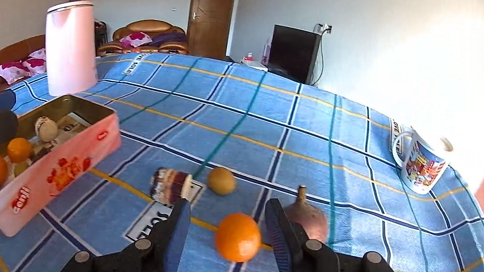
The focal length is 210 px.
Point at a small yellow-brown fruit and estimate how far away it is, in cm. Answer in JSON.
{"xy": [221, 181], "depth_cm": 20.5}
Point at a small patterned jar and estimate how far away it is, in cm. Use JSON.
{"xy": [171, 184], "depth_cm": 17.4}
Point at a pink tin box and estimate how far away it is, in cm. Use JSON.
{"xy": [52, 170], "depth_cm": 15.6}
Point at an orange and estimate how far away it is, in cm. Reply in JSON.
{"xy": [238, 237], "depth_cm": 14.3}
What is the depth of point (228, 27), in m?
3.901
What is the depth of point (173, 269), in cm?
7.7
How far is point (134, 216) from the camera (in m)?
0.170
